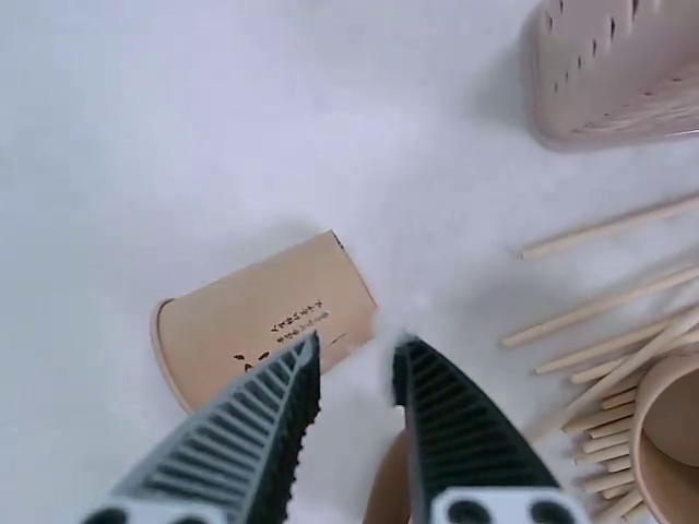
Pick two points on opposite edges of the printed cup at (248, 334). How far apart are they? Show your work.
True size ≈ 8.4 cm
Edge pixels: (163, 371), (366, 285)
Apparent size = √((366 - 163)² + (371 - 285)²) = 220 px
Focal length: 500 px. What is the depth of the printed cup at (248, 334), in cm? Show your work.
Distance from the camera = focal length × true size / apparent size = 500 × 8.4 / 220 = 19.1 cm
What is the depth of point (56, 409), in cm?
27.3
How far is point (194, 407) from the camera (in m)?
0.184
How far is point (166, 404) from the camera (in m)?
0.266
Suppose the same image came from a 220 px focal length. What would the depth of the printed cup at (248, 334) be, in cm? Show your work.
Distance from the camera = focal length × true size / apparent size = 220 × 8.4 / 220 = 8.4 cm
